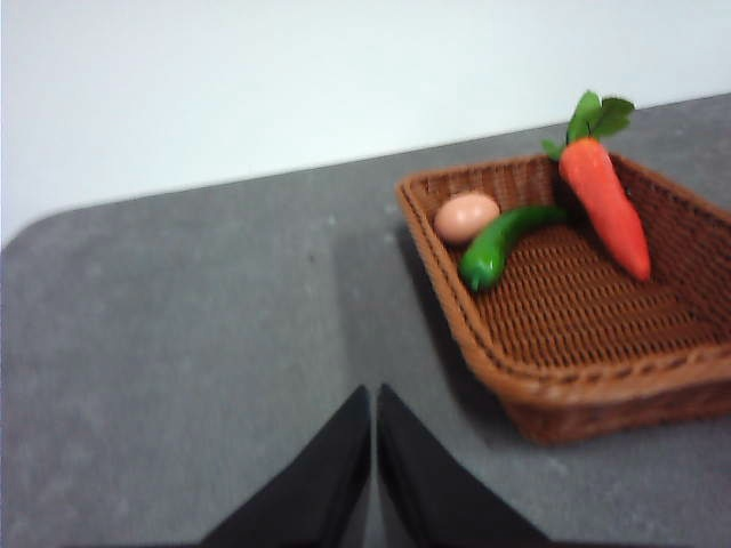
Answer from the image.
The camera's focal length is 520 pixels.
Operator: Given 58cm, is point (32, 309) nearer the camera than that?
Robot: yes
Operator: Given 13cm, is the basket located at (594, 377) nearer the camera than that?
Robot: no
Operator: Given 10cm, is point (264, 384) nearer the camera than that?
Robot: no
Operator: Given 10cm, is point (511, 364) nearer the camera than that?
Robot: no
Operator: Given 90cm, is point (503, 150) nearer the camera than that?
Robot: yes
Operator: Given 99cm, is point (559, 233) nearer the camera than that?
Robot: yes
